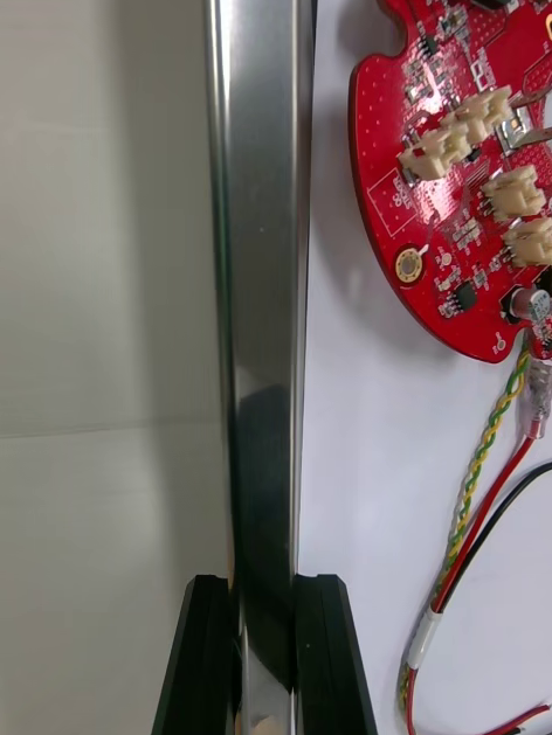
farther of the surface at (370, 615) and the surface at (35, 269)	surface at (370, 615)
the surface at (132, 729) distance from viewpoint (mm)	149
distance camera to the surface at (487, 271) (mm)	120
real distance the surface at (443, 319) to the surface at (370, 615) (mm)	107
